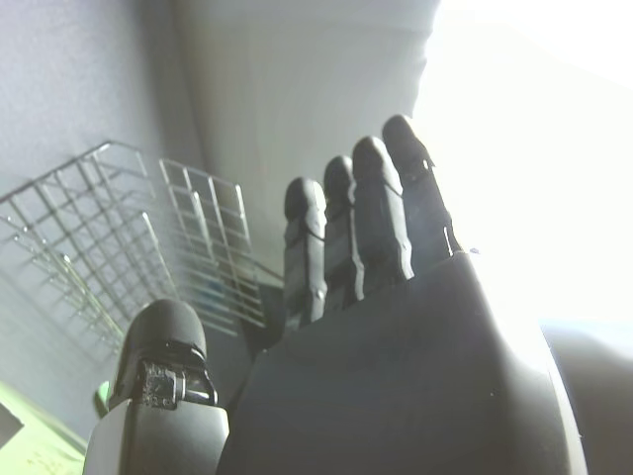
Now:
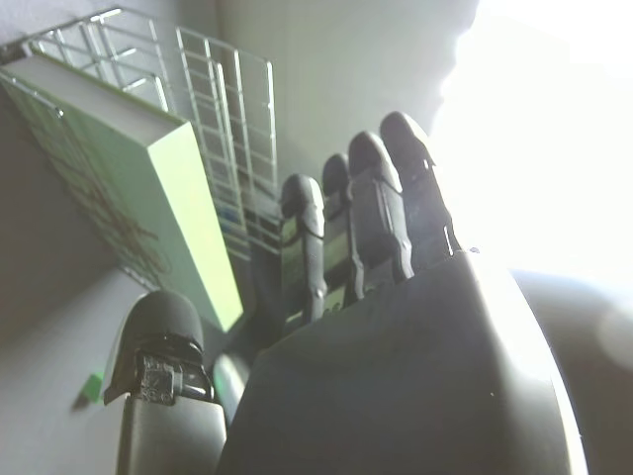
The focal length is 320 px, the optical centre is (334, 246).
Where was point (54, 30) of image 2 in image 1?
[56, 171]
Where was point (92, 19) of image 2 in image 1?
[86, 156]
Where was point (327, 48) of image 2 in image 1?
[293, 147]
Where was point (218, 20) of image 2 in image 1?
[197, 131]
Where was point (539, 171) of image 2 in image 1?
[493, 232]
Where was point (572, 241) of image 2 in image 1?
[537, 288]
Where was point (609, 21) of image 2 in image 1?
[524, 114]
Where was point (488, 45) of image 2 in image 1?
[427, 138]
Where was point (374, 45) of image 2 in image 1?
[332, 143]
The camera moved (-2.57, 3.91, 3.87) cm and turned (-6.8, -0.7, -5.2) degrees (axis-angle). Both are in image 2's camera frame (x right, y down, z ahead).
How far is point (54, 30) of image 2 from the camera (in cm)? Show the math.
Match in image 1: (56, 171)
Lens distortion: too large to triangulate
Estimated depth ≈ 22.3 cm
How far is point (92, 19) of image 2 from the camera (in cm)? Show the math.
Match in image 1: (86, 156)
Lens distortion: too large to triangulate
Estimated depth ≈ 24.1 cm
